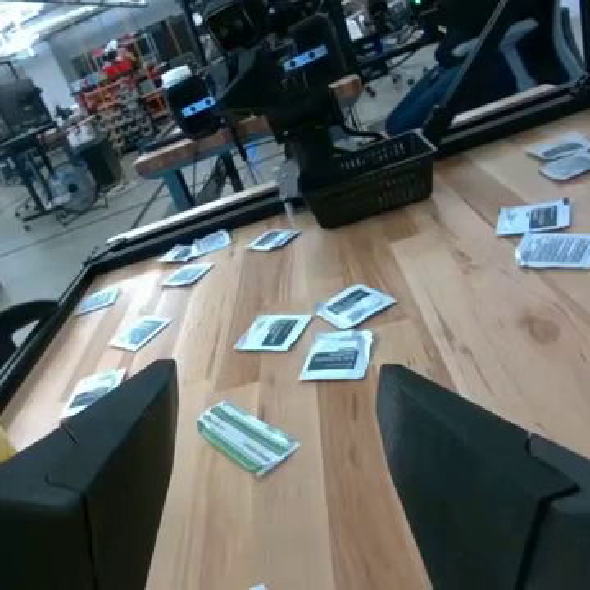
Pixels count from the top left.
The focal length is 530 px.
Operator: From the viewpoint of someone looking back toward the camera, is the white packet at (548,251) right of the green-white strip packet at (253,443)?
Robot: no
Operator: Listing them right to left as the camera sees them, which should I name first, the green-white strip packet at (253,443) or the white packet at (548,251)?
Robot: the white packet
